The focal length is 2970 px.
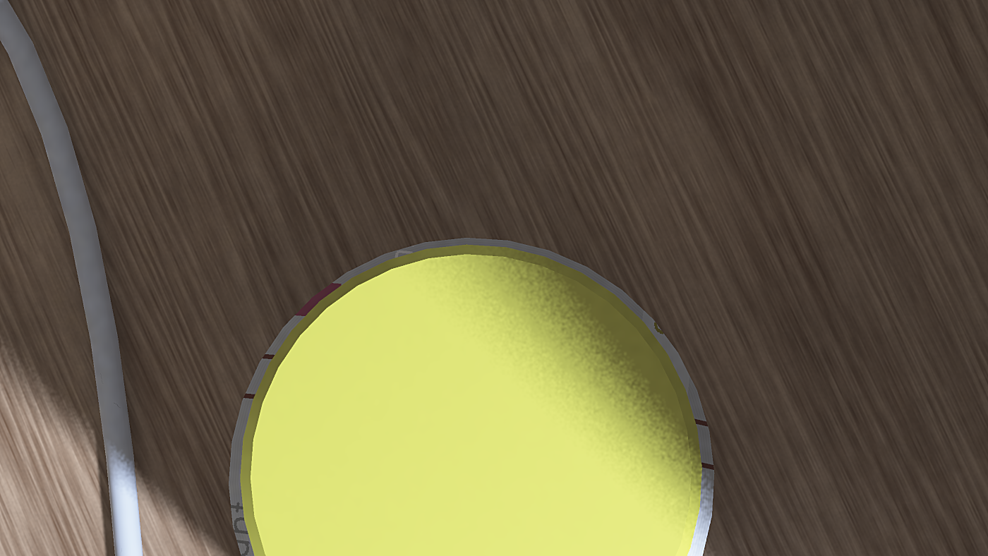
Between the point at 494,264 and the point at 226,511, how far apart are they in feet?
0.453

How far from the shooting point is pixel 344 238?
0.653 meters

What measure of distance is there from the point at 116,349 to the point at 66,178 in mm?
39

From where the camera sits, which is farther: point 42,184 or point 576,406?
point 42,184

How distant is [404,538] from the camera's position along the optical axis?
0.527m

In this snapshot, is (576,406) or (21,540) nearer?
(576,406)

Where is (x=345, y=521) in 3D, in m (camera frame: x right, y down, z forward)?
(-0.026, 0.043, 0.527)

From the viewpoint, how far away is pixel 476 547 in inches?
20.74

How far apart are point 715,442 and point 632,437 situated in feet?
0.398

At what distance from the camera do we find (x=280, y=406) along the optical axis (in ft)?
1.738

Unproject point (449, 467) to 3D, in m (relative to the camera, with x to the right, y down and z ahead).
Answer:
(-0.008, 0.034, 0.528)

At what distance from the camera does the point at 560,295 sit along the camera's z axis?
532mm

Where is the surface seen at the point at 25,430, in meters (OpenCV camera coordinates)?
(-0.102, 0.033, 0.648)

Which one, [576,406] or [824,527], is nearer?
[576,406]

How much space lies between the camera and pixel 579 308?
532 millimetres

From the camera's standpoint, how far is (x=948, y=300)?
0.652 m

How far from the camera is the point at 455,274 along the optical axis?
53.2 cm

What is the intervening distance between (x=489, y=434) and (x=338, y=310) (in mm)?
35

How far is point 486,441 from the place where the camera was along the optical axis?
0.529 m

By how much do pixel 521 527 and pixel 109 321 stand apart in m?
0.152

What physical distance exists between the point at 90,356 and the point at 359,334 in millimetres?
135
